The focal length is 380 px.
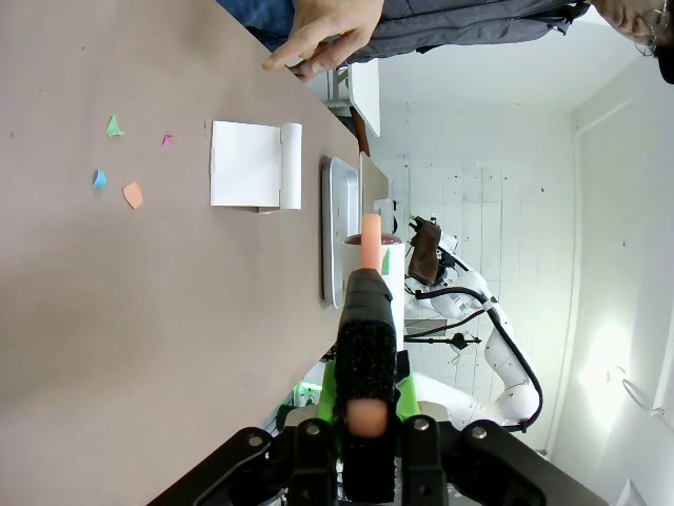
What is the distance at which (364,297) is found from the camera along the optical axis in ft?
0.46

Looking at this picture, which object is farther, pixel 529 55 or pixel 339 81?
pixel 529 55

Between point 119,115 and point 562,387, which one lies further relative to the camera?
point 562,387

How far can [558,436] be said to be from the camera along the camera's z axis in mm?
3441

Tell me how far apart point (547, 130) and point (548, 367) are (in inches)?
98.39

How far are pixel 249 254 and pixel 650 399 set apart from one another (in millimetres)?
2779

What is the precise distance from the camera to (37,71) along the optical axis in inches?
7.33

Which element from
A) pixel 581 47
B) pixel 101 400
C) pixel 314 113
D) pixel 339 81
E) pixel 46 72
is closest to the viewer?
pixel 46 72

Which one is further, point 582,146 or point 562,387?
point 562,387

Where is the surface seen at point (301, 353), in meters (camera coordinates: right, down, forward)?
(-0.069, 0.188, 0.742)

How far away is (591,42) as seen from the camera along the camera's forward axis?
6.203 ft

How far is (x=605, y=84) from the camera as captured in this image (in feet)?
7.84

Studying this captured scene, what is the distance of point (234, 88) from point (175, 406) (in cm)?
39.5

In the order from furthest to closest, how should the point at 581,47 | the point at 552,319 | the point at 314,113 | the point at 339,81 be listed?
1. the point at 552,319
2. the point at 581,47
3. the point at 339,81
4. the point at 314,113

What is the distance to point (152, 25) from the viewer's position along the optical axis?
0.29m

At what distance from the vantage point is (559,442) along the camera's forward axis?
11.094ft

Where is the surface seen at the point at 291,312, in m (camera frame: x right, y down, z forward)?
(-0.082, 0.097, 0.681)

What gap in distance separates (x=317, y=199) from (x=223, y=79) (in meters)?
0.41

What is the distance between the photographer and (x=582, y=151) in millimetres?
3128

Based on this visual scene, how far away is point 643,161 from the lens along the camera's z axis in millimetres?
2047

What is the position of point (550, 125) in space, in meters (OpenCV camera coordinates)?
(2.170, -1.347, 3.310)

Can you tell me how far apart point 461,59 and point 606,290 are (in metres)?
2.30

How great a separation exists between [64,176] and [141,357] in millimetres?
176
